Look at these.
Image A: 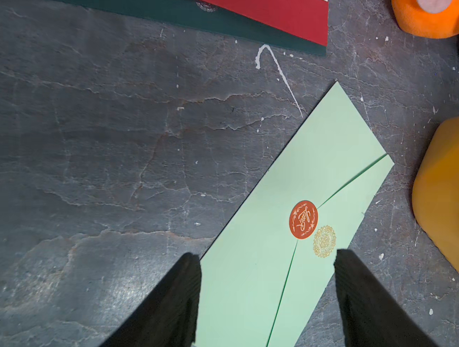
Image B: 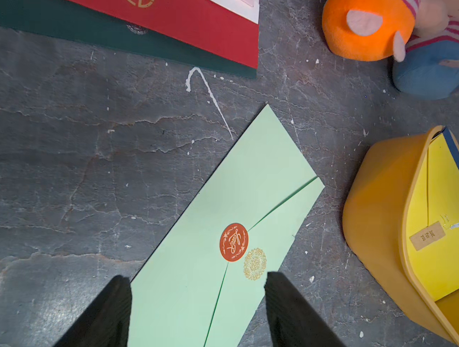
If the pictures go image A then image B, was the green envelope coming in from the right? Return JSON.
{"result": "yes"}
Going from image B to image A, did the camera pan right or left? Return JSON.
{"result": "left"}
